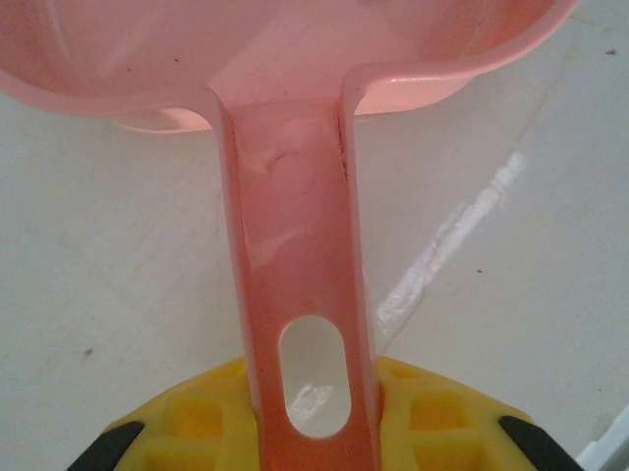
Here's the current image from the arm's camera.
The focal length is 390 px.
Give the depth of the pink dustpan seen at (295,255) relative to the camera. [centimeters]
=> Depth: 8.0 cm.
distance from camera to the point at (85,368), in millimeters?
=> Its depth is about 112 mm.
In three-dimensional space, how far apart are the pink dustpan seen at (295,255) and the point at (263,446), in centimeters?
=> Best guess: 3.6 cm.
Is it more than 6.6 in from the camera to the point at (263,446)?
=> no
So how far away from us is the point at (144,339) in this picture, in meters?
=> Roughly 0.112 m from the viewpoint.
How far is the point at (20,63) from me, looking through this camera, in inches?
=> Its depth is about 3.5 in.
